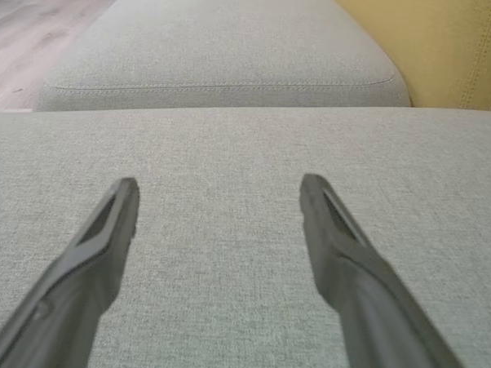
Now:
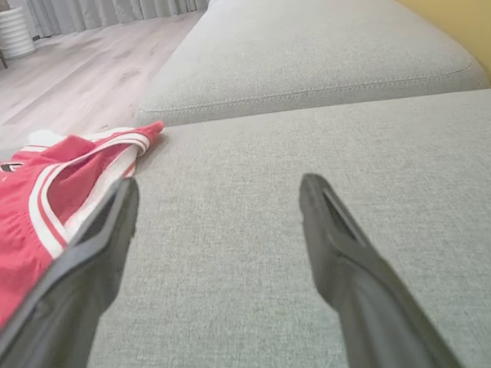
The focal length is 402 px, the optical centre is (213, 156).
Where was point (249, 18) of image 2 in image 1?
out of view
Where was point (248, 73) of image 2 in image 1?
[169, 56]
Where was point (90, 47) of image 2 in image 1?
out of view
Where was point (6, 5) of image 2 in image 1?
out of view
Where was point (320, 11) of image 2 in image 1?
out of view
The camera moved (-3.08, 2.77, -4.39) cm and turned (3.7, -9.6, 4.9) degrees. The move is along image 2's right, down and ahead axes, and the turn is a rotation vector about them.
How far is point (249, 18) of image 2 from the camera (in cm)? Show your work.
Match in image 1: out of view, so can't triangulate
Depth: about 93.1 cm
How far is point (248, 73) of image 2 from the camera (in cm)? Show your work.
Match in image 1: (169, 56)
Lens distortion: small
Without the rotation = (169, 56) rotated by (-3.7, 9.6, -4.9) degrees = (230, 85)
Shift in x = 230 - 248 = -18 px
Pixels from centre = 230 - 213 = 17 px
Depth = (focal length * move right - pixels from centre * move ahead) / shift = (402 * (-3.08) - 17 * (-4.39)) / (-18) = (-1238.16 - (-74.63)) / (-18) = -1163.53 / (-18) = 64.6 cm
